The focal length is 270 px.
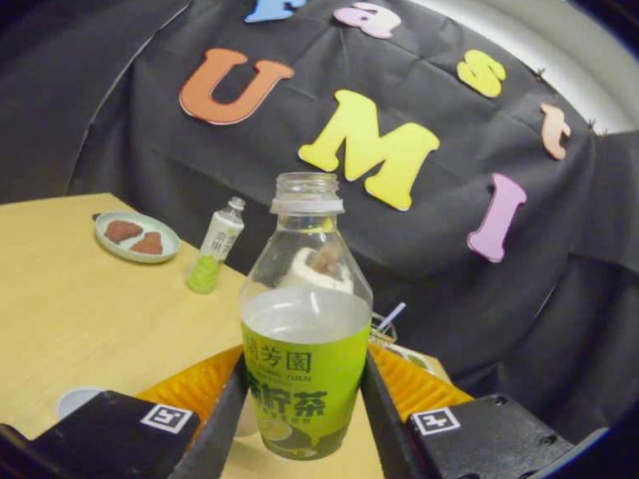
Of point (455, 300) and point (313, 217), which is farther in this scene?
point (455, 300)

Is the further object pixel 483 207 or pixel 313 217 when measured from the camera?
pixel 483 207

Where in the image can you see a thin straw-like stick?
(388, 318)

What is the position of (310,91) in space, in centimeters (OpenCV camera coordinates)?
(-2.0, -46.7, 63.3)

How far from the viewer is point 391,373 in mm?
106

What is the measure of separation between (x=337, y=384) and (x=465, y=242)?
74.7 centimetres

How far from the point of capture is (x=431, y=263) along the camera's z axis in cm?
72.0

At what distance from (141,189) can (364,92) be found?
0.711m

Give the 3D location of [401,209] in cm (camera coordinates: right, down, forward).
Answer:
(22.4, -9.5, 70.8)

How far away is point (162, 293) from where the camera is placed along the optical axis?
346mm

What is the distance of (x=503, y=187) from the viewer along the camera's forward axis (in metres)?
0.690

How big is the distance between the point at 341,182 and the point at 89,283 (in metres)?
0.621

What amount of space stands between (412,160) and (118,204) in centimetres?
80.4

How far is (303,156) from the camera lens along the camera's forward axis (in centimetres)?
67.0

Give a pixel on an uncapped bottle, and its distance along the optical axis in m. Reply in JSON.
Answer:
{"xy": [306, 310], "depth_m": 0.100}

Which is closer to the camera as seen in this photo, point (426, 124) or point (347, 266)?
point (347, 266)

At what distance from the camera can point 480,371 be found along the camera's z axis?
76.2 cm

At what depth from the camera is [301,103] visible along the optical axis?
63.6cm

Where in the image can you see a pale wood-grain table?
[19,310]

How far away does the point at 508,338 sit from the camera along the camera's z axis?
733mm
